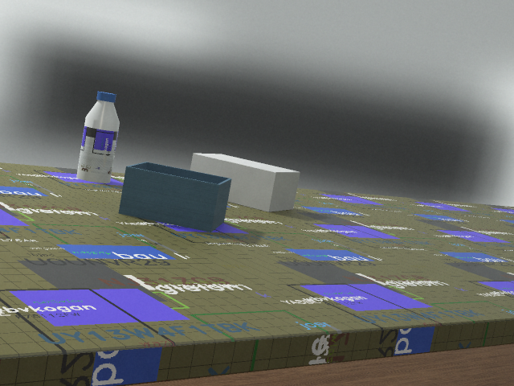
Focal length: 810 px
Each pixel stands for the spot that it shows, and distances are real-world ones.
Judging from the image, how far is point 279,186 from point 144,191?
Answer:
0.337 m
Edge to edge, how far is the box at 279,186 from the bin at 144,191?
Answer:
0.188 m
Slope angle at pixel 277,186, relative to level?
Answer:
89 degrees
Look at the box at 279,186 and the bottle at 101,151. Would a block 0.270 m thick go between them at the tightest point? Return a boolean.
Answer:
False
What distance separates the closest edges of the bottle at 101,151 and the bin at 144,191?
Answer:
0.172 m
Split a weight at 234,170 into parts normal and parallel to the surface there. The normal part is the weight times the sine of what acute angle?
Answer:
0 degrees
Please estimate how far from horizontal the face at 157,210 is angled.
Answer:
90 degrees
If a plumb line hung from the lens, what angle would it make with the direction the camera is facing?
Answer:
83 degrees
